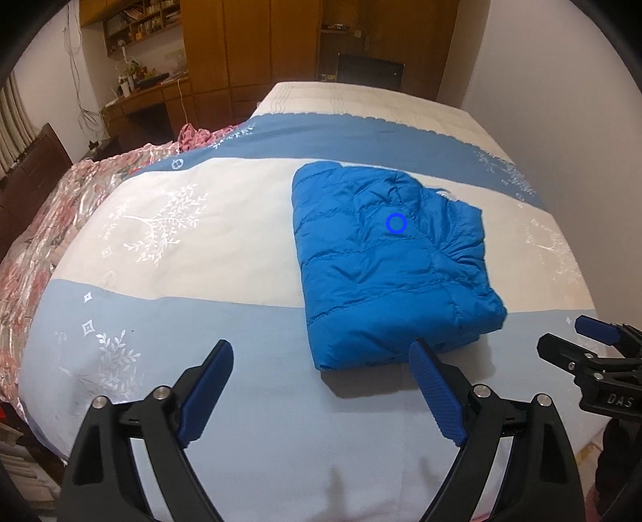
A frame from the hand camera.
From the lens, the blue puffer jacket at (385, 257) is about 28 cm away.
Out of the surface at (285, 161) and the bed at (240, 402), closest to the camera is the bed at (240, 402).
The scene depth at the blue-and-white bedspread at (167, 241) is 38 cm.
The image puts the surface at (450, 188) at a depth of 50 cm.
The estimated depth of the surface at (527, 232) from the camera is 46 cm.
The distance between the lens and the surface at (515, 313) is 33 cm.
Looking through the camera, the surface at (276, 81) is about 155 cm away.
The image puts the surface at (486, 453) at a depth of 4 cm.
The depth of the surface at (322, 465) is 22 cm.
